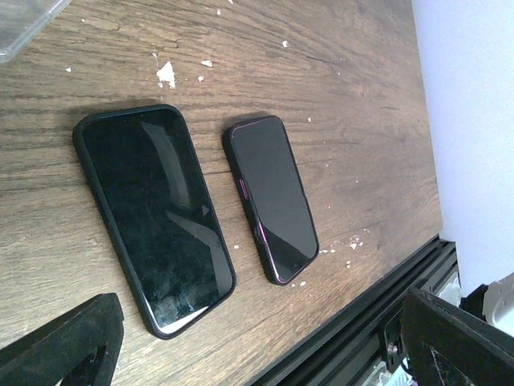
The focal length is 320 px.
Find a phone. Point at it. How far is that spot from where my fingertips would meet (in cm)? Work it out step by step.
Where the fingertips would meet: pixel (262, 310), depth: about 9.5 cm
Phone: pixel (136, 153), depth: about 20.3 cm
Forward = object depth - fingertip depth = 20.3 - 9.5 = 10.8 cm
Right of the fingertips: about -8.0 cm
Down from the fingertips: about -6.2 cm
Distance = sqrt(forward^2 + right^2 + down^2) = sqrt(10.8^2 + (-8.0)^2 + (-6.2)^2) = 14.8 cm
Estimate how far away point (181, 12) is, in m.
0.249
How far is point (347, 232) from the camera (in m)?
0.397
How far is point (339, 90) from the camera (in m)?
0.413
